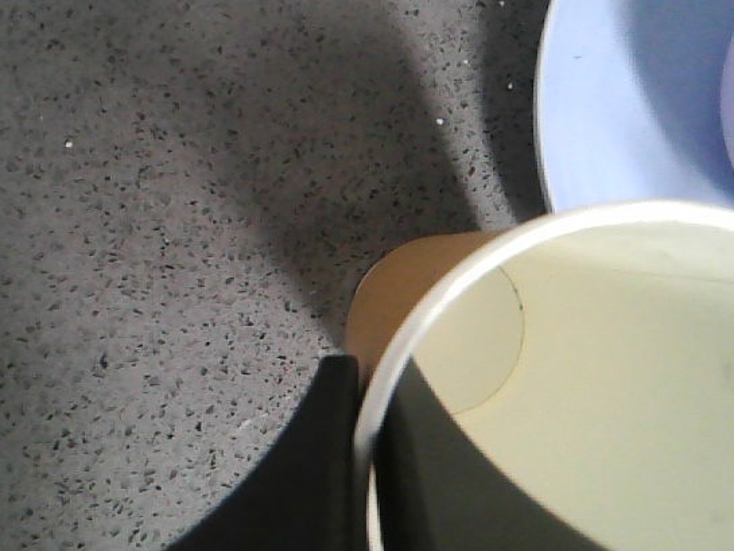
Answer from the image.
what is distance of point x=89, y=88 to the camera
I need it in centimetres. 20.4 centimetres.
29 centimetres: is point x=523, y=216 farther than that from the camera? No.
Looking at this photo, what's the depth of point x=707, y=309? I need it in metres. 0.131 metres.
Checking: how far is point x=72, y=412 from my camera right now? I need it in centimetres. 20.5 centimetres.
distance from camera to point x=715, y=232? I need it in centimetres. 9.7 centimetres.
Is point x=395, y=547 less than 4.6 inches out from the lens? Yes.
